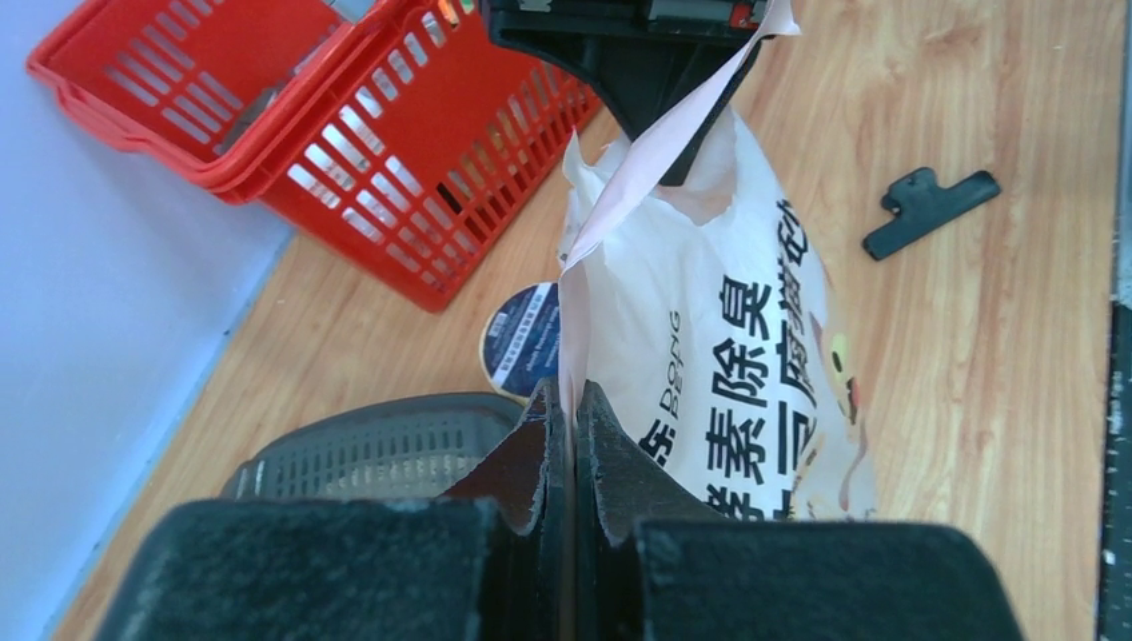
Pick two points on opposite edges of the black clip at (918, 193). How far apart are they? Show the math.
Real size ≈ 4.4 cm
Endpoints: (908, 175), (937, 227)
Apparent size = √((937 - 908)² + (227 - 175)²) = 60 px
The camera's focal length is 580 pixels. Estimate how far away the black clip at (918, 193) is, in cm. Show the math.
Distance from the camera = focal length · real size / apparent size = 580 · 4.4 / 60 = 42.5 cm
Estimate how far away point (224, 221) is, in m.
0.594
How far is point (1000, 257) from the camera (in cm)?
39.3
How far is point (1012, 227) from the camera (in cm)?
40.0
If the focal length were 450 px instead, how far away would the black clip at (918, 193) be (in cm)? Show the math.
Distance from the camera = focal length · real size / apparent size = 450 · 4.4 / 60 = 33.0 cm
